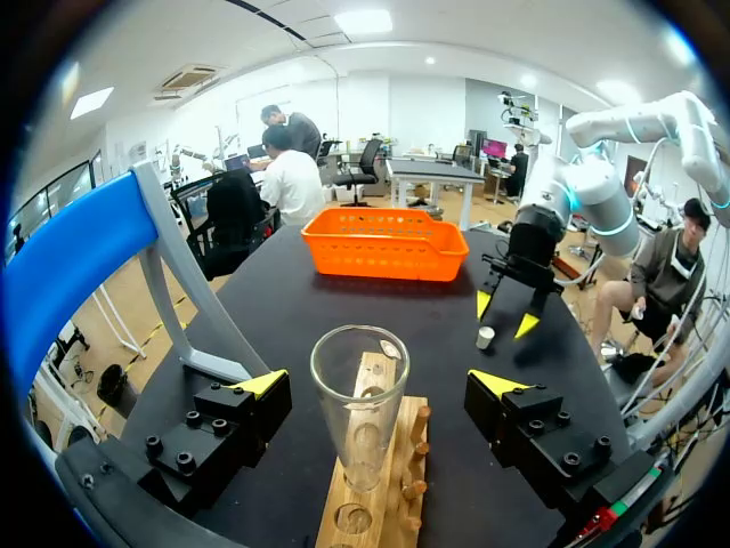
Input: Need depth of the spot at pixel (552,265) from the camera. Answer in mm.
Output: around 1952 millimeters
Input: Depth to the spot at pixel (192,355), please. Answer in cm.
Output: around 26.3 centimeters
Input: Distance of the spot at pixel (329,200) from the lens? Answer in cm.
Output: around 355.3 centimeters
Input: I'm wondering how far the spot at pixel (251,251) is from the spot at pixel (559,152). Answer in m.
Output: around 6.347 meters
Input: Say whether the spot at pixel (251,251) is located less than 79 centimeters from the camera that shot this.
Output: no
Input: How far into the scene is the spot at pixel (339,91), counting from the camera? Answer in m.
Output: around 3.763 meters
